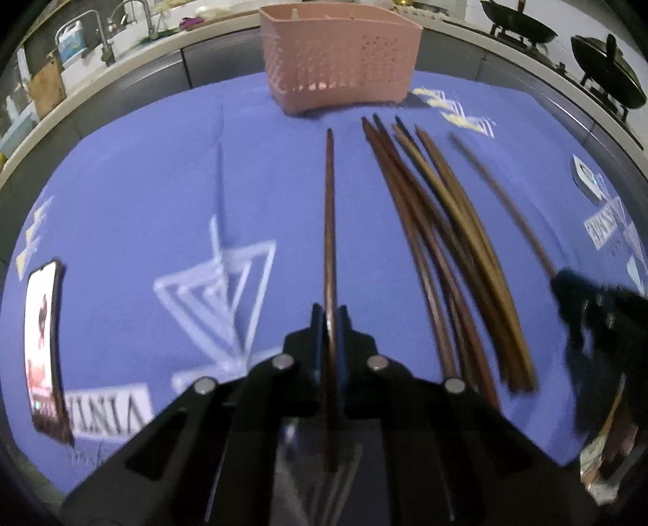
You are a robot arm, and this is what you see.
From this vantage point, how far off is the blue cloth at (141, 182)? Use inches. Close to 7.1 in.
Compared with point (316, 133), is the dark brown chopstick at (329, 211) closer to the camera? yes
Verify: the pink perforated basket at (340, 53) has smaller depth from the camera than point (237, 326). no
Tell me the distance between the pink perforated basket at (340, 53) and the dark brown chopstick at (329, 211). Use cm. Close to 16.6 cm.
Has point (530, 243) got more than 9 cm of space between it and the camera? yes
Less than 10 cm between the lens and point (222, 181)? no
